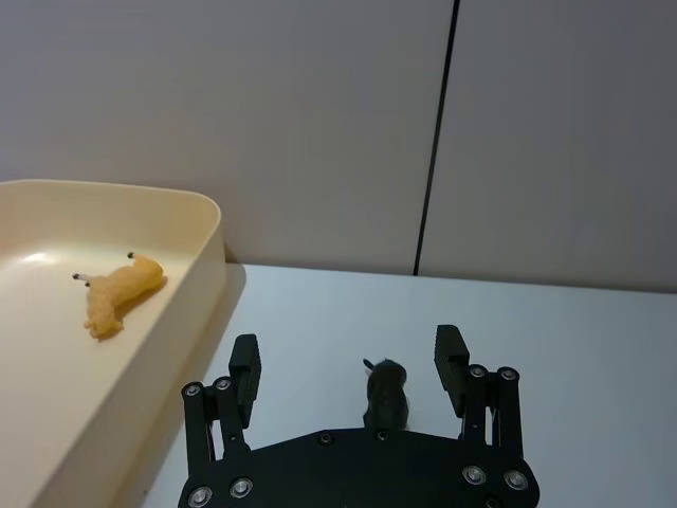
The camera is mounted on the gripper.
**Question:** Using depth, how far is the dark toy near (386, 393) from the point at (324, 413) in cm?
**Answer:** It's about 6.9 centimetres.

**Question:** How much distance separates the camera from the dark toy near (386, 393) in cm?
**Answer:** Roughly 24.8 centimetres.

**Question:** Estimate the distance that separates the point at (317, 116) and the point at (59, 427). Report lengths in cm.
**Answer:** I'd say 29.7 centimetres.

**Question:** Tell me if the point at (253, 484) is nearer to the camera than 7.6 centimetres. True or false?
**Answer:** False.

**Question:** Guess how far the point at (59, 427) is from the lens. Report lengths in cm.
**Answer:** Maybe 28.6 centimetres.

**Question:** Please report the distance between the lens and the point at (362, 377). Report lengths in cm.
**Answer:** About 32.1 centimetres from the camera.

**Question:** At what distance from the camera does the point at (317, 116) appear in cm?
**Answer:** I'd say 34.0 centimetres.

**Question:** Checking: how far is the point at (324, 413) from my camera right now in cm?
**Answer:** It's 29.6 centimetres away.

